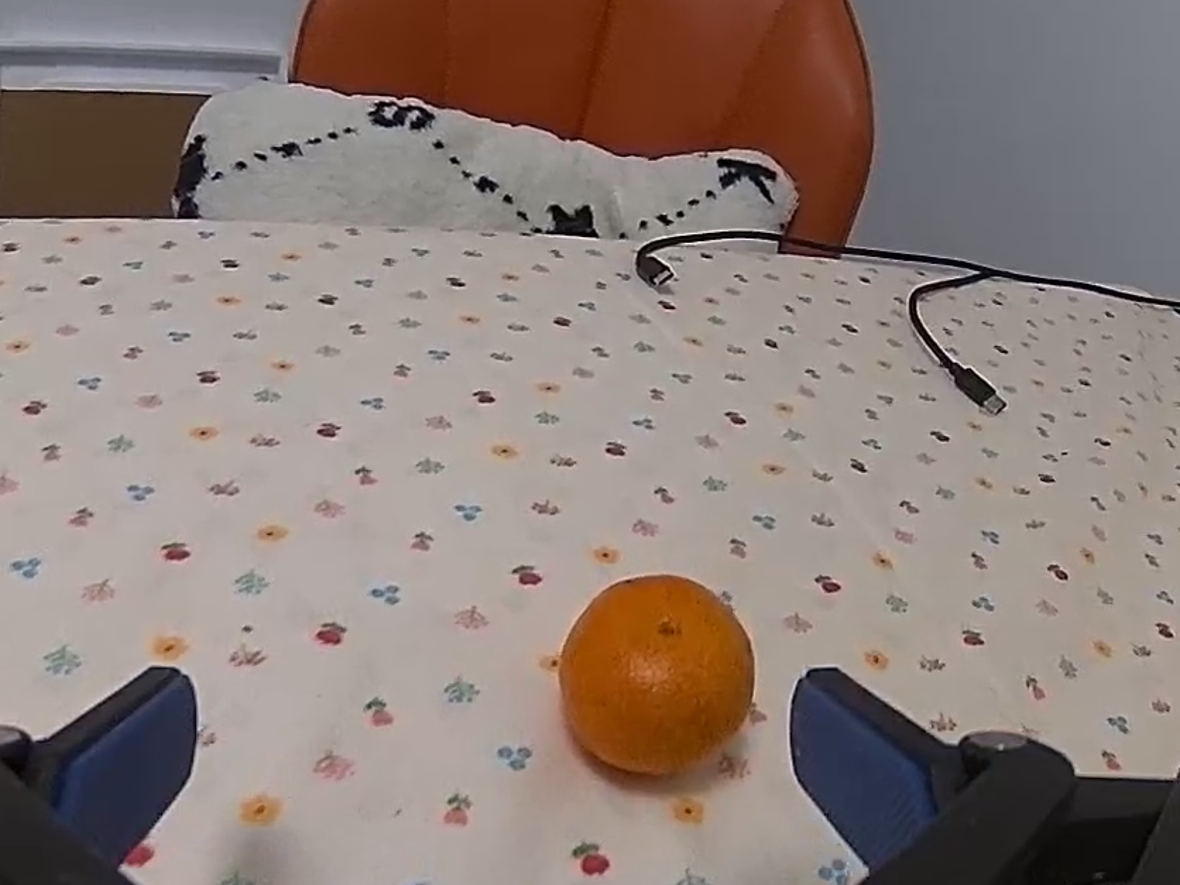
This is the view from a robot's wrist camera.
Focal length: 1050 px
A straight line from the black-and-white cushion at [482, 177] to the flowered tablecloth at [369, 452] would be 51.9 centimetres long.
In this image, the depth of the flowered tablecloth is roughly 30.7 centimetres.
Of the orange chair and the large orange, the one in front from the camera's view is the large orange.
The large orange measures 4.2 centimetres across.
